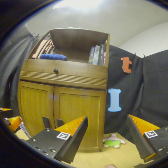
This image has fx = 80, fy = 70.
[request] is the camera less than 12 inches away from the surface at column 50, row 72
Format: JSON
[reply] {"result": false}
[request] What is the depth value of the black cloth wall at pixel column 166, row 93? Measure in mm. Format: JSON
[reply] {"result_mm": 387}
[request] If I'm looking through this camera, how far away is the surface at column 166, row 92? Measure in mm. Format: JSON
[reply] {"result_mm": 396}
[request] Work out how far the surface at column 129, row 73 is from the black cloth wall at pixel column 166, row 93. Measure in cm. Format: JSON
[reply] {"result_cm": 59.5}
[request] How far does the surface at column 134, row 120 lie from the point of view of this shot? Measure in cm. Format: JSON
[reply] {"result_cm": 8.9}
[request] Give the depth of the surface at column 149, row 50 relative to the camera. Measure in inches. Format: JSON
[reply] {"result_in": 28.6}
